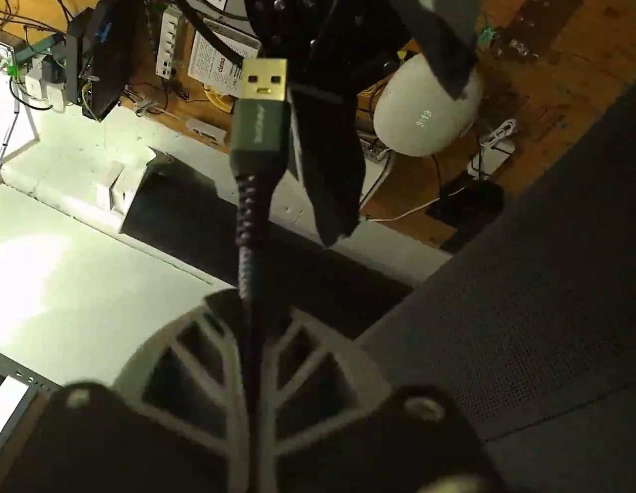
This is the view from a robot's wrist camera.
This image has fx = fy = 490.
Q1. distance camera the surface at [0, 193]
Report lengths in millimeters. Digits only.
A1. 1726

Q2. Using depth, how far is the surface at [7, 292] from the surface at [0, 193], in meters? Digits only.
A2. 0.438

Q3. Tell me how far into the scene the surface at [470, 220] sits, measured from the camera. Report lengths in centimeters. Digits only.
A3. 148.9

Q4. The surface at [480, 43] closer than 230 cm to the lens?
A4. yes

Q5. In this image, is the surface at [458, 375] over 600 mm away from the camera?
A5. no

